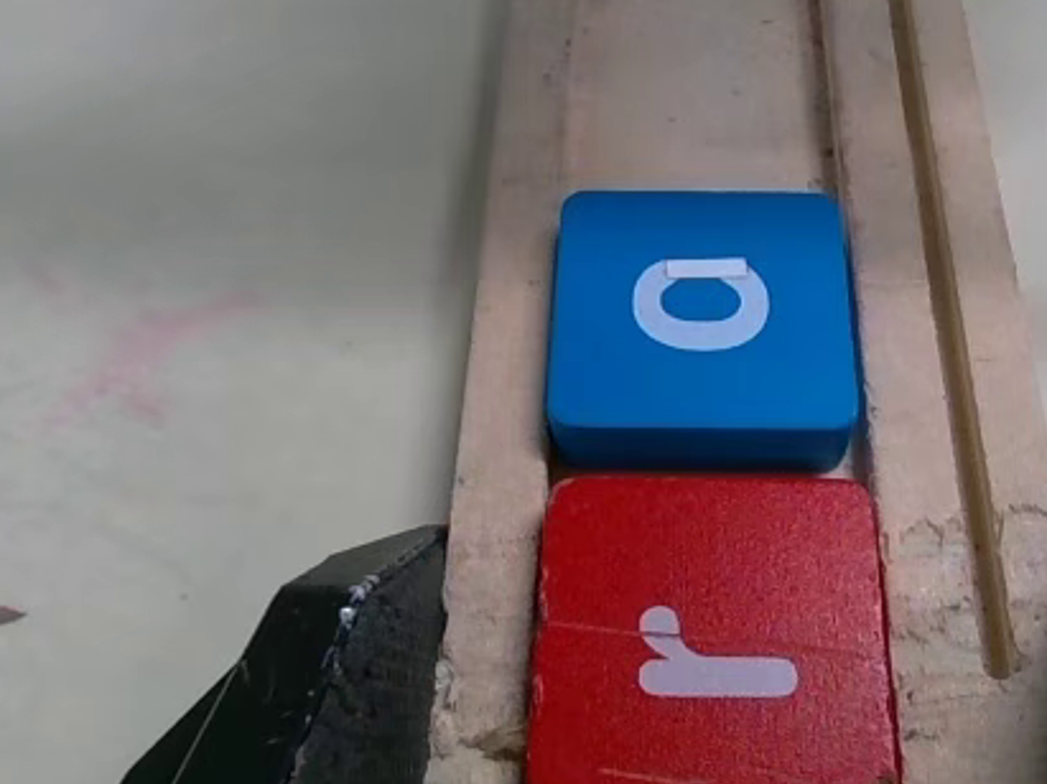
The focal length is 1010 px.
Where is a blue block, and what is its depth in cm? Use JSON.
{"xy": [701, 304], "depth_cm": 10.3}
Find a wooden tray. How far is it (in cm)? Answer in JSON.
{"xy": [712, 31], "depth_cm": 13.0}
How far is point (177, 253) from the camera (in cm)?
11.8
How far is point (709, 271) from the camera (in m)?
0.104
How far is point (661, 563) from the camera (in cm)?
9.2
